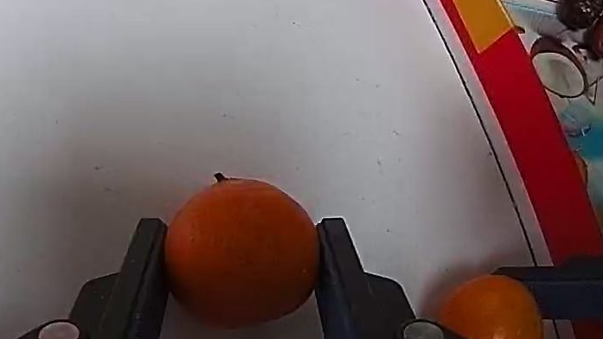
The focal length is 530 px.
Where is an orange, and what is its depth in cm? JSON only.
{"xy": [240, 245], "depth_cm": 10.0}
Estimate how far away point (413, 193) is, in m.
0.153
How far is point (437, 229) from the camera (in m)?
0.149
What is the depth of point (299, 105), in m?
0.157
